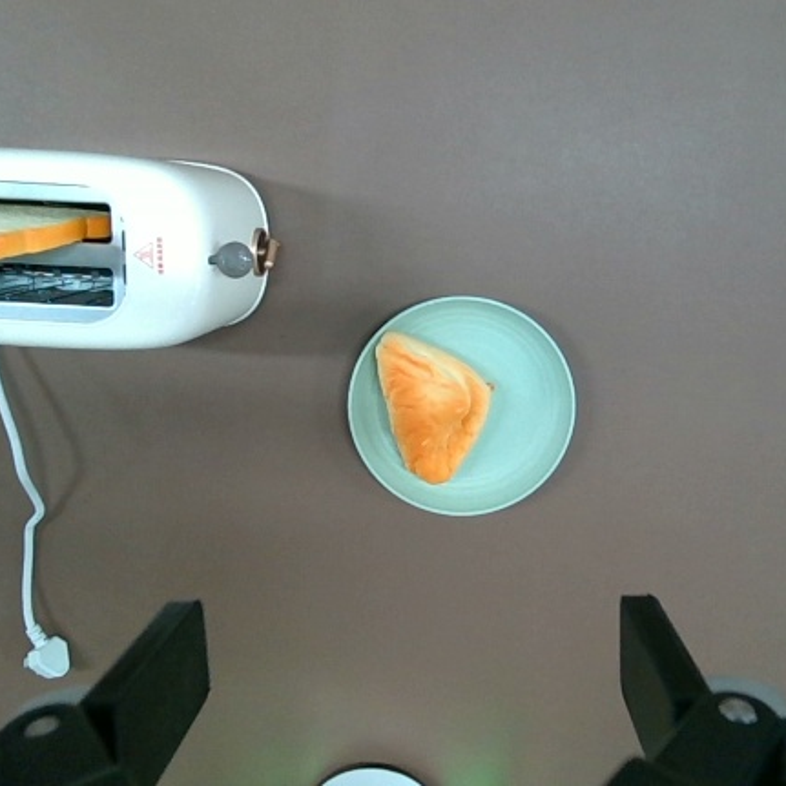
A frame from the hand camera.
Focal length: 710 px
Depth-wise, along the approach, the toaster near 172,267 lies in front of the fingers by 31cm.
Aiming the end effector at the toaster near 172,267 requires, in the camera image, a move up.
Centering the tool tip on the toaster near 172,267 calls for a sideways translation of 18cm left.
